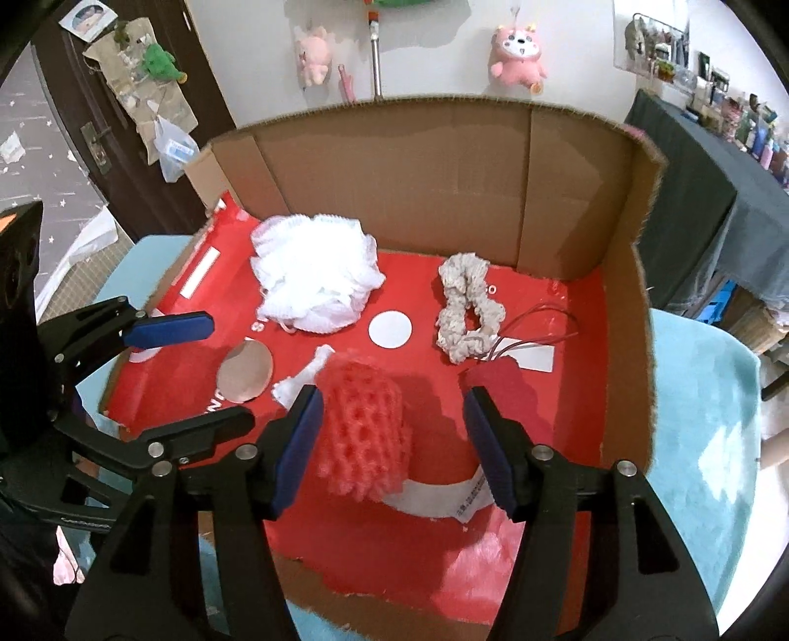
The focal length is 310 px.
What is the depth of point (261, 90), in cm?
107.2
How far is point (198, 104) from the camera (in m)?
1.015
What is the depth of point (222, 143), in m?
0.220
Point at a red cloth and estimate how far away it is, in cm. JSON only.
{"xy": [498, 380], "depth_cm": 16.2}
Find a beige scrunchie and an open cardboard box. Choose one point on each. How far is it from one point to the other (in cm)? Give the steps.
Beige scrunchie: pixel (464, 306), depth ≈ 20.5 cm
Open cardboard box: pixel (419, 173), depth ≈ 19.4 cm
Offset in the image plane ≈ 9.7 cm
Depth offset = 20.5 − 19.4 = 1.1 cm
Distance = √(offset in the image plane² + depth offset²) = √(9.7² + 1.1²) = 9.8 cm
